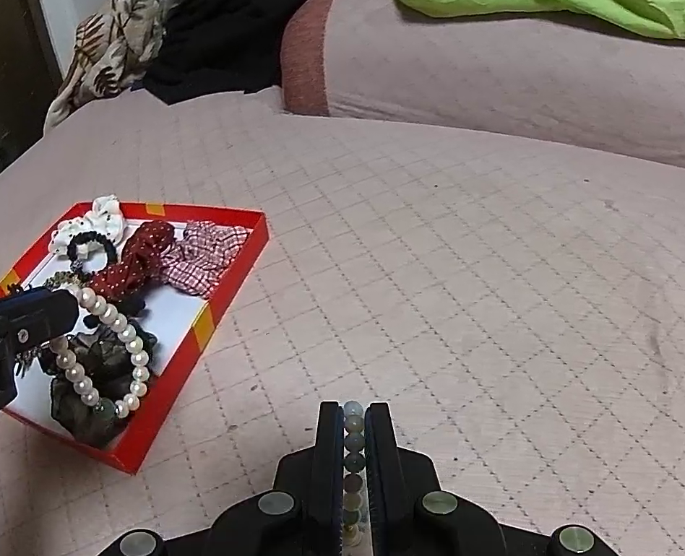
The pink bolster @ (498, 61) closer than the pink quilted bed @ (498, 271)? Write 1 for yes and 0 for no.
0

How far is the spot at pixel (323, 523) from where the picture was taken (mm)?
73 mm or so.

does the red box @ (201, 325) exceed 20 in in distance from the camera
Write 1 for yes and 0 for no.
0

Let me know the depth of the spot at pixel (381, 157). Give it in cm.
It's 53.7 cm away.

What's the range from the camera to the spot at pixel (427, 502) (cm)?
Roughly 7.4 cm.

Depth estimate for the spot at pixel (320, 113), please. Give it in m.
The depth is 0.689 m.

